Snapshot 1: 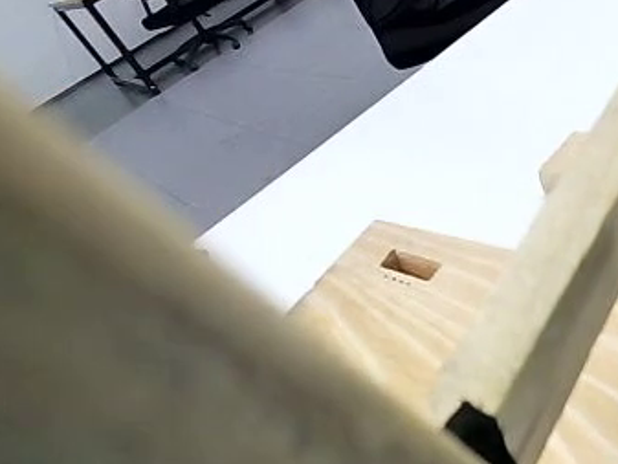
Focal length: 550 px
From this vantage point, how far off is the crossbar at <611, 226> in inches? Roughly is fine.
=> Approximately 3 inches.
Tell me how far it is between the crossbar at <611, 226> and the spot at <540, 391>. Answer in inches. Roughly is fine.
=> Approximately 1 inch.
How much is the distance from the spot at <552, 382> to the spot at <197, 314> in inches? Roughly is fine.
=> Approximately 2 inches.
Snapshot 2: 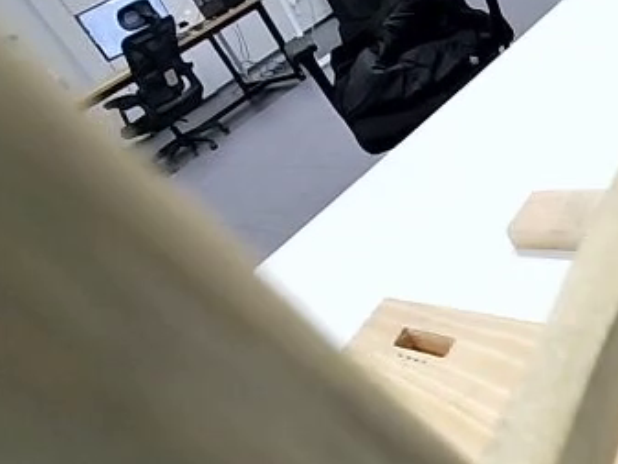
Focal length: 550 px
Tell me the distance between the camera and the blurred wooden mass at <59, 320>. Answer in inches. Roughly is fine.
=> Approximately 2 inches.
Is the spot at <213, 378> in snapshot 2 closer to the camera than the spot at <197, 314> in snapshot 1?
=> No.
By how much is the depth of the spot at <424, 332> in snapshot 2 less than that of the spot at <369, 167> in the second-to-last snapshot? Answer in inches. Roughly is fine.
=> 6 inches.
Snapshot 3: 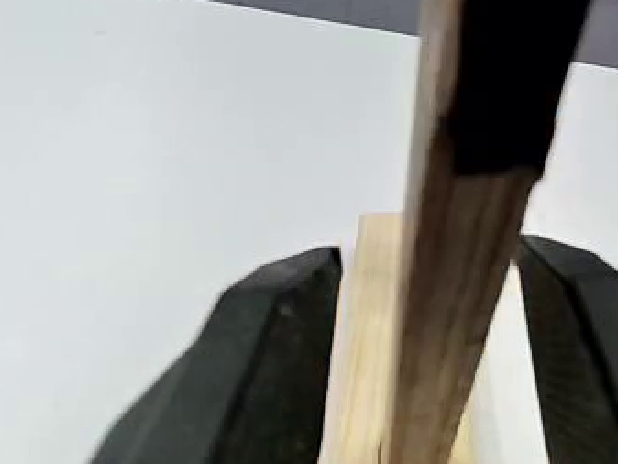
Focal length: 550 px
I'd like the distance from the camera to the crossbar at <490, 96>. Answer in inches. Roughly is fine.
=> Approximately 2 inches.
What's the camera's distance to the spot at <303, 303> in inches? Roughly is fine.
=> Approximately 3 inches.
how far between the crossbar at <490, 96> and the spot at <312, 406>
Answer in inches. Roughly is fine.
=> Approximately 2 inches.
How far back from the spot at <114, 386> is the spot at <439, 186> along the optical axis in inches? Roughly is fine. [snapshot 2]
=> Approximately 15 inches.
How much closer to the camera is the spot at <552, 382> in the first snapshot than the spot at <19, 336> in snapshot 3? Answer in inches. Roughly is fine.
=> 5 inches.
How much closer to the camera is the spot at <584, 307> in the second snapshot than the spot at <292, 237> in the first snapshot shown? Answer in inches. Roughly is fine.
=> 14 inches.
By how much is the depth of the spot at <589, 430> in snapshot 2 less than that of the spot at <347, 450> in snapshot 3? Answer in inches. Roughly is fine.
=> 3 inches.
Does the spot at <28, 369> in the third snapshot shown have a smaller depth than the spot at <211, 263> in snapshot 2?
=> No.
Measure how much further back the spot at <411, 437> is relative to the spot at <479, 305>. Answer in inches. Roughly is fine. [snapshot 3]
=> Approximately 1 inch.
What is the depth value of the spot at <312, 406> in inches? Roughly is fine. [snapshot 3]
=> Approximately 3 inches.
